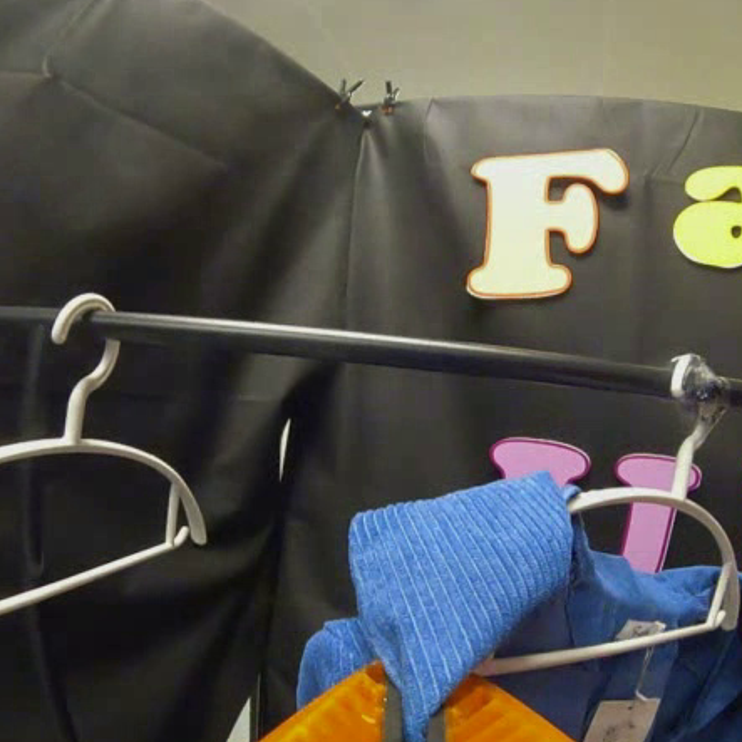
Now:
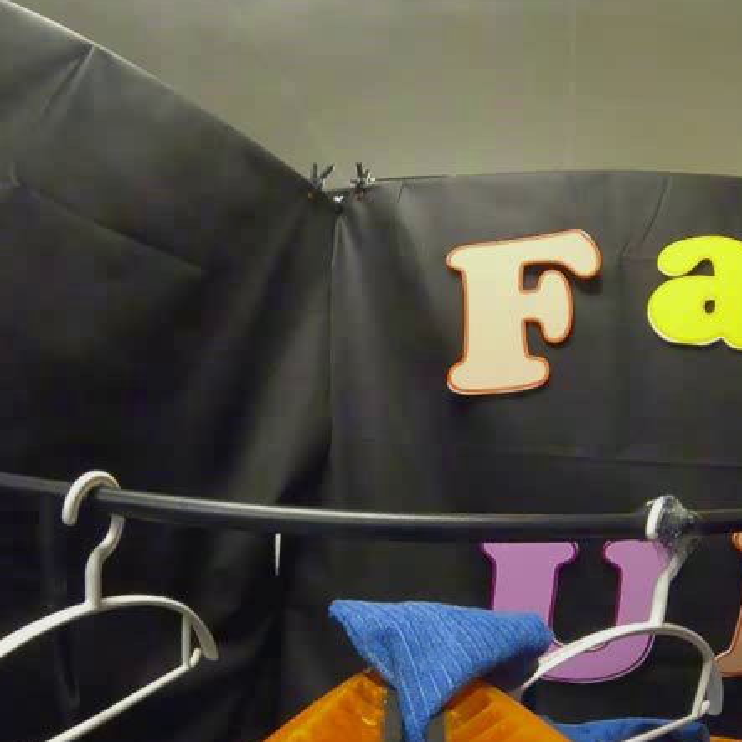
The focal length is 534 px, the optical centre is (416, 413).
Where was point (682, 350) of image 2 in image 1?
[707, 271]
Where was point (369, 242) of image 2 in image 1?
[394, 154]
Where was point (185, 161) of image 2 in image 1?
[215, 63]
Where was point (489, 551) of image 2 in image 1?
[498, 458]
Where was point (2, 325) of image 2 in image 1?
[21, 202]
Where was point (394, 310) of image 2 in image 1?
[416, 218]
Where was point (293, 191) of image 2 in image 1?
[322, 101]
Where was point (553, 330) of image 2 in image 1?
[576, 241]
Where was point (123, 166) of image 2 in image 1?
[153, 63]
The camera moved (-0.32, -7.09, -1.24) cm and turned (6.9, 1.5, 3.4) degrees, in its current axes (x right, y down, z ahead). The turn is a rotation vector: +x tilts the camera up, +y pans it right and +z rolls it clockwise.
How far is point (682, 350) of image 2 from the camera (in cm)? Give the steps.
Match in image 1: (707, 271)
Lens distortion: too large to triangulate
Depth by eye ≈ 75.3 cm
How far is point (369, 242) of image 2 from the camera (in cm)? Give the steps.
Match in image 1: (394, 154)
Lens distortion: too large to triangulate
Depth by eye ≈ 103.3 cm
